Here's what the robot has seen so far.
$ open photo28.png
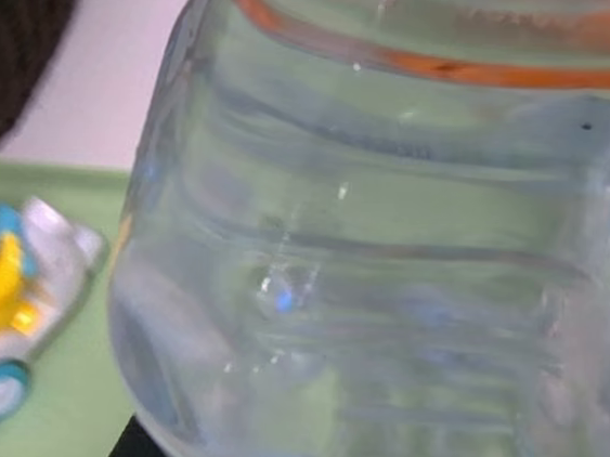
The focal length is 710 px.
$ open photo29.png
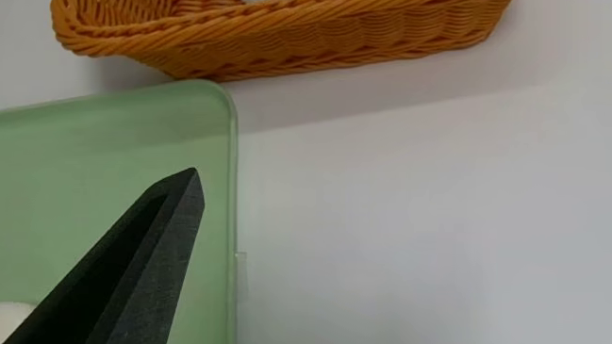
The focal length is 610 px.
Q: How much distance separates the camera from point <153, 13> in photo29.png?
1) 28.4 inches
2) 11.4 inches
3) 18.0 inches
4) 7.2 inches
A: 3
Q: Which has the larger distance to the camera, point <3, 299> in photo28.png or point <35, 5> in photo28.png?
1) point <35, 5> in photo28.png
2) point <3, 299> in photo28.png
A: 1
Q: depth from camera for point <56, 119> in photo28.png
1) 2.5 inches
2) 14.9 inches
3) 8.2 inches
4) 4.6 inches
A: 2
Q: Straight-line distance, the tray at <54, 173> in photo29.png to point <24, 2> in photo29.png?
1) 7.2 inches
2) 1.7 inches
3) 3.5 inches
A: 1
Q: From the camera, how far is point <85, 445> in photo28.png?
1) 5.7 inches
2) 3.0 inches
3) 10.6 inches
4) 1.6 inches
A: 3
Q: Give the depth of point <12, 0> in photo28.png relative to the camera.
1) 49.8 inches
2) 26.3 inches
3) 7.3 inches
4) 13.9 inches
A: 4
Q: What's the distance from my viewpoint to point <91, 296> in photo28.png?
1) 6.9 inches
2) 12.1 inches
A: 2
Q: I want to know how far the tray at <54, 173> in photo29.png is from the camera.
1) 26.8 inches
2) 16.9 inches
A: 2
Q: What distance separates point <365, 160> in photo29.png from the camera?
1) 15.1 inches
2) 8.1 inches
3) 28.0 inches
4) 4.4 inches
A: 1
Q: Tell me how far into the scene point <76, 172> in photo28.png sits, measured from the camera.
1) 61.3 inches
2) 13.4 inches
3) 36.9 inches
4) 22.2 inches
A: 2
